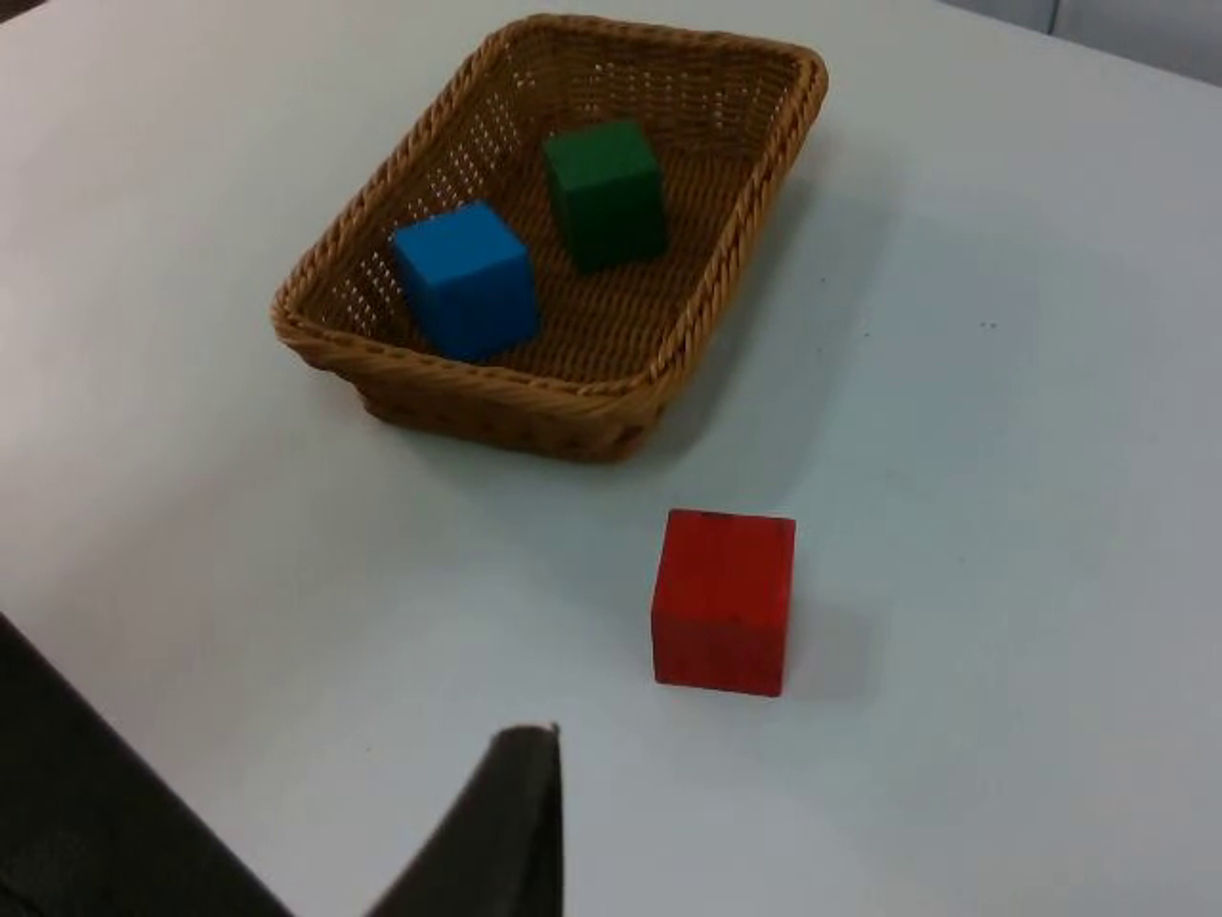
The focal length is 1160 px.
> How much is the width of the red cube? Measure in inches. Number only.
2
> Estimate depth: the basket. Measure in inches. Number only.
19
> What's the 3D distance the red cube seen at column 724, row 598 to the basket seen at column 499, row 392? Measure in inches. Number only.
5
